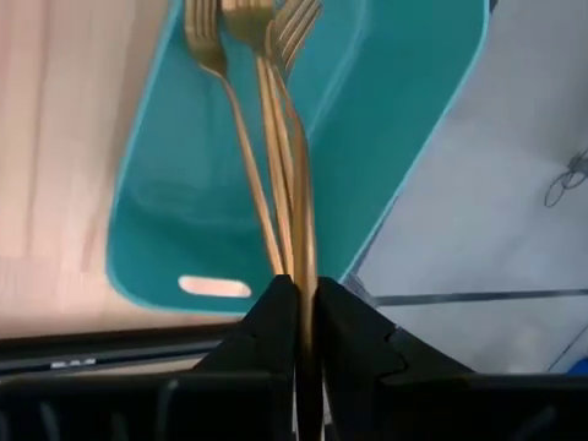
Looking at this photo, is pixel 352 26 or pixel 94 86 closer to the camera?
pixel 94 86

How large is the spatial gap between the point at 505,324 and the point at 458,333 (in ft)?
1.785

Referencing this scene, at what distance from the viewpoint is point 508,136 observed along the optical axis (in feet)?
5.973

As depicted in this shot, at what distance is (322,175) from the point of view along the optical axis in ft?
0.879

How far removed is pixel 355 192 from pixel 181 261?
0.112 meters

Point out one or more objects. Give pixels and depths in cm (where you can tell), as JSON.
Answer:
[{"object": "gold fork", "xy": [301, 178]}, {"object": "teal bin", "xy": [410, 110], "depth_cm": 22.5}]

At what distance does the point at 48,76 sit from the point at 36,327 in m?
0.165

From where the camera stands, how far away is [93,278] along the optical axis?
0.257 metres

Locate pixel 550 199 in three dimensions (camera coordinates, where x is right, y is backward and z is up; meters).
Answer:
(1.447, -2.313, 0.121)

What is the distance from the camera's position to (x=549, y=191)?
224.9 cm

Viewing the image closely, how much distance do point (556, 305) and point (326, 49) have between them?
378.4 cm

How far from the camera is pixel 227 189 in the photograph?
265 mm

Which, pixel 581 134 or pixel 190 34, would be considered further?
pixel 581 134

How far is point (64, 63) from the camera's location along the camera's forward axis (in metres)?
0.189

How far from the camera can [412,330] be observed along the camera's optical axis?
2.376 m

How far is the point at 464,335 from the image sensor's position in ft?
9.068

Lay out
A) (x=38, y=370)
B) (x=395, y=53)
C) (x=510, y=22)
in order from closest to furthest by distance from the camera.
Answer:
(x=395, y=53) → (x=38, y=370) → (x=510, y=22)

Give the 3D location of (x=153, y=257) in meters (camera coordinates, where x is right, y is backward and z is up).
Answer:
(-0.076, -0.210, -0.020)
